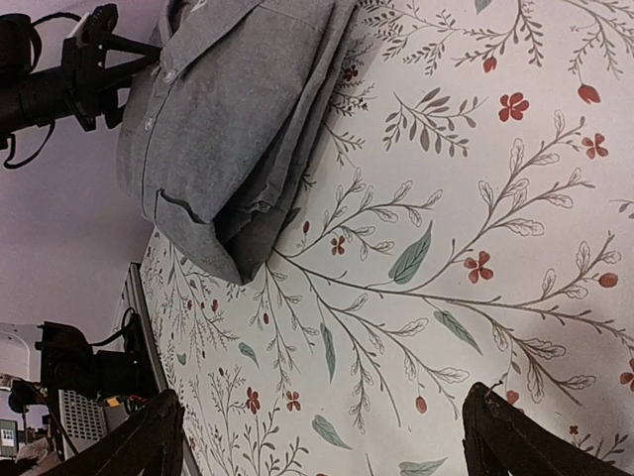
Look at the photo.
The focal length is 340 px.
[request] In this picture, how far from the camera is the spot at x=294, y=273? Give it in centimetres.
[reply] 22.3 cm.
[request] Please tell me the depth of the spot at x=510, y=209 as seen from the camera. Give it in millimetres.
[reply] 131 mm.
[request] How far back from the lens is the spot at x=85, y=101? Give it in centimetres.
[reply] 25.1 cm.
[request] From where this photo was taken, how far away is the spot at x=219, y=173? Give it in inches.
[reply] 8.5 in.
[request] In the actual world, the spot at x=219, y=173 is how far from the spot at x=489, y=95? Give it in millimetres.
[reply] 170 mm.
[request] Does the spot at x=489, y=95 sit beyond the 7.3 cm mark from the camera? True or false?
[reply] True.
